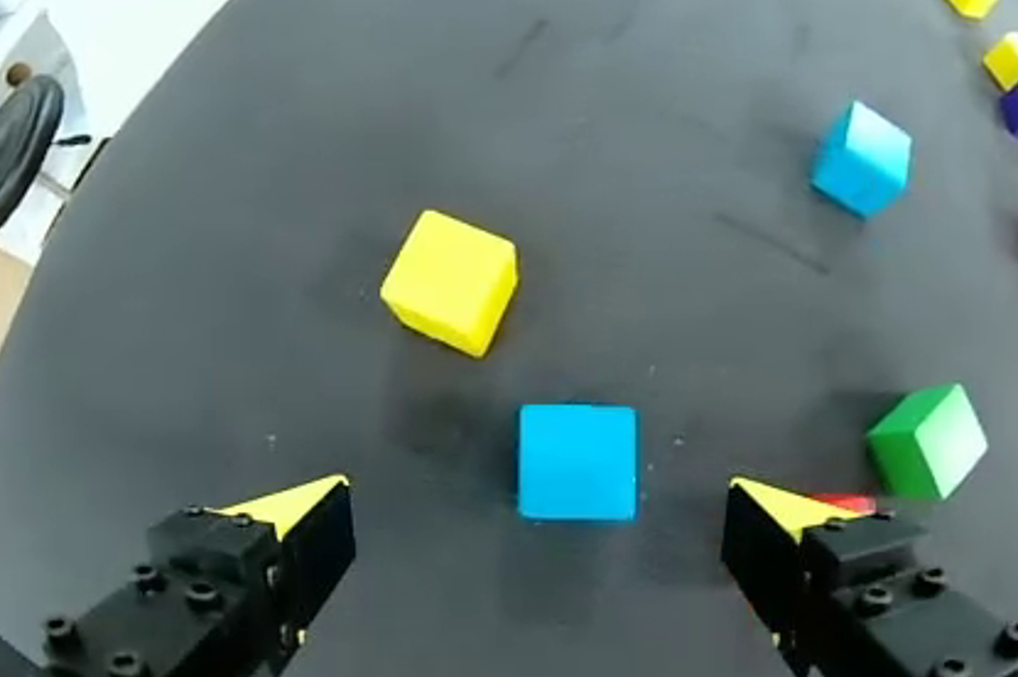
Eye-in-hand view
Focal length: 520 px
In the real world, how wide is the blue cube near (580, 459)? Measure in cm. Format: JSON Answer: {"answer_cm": 3}
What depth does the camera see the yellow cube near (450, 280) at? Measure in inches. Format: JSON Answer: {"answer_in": 6}
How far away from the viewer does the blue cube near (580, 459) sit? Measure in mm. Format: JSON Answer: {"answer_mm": 129}
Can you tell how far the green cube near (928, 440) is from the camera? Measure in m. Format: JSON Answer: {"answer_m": 0.13}
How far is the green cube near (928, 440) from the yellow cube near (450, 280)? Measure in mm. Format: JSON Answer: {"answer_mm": 161}
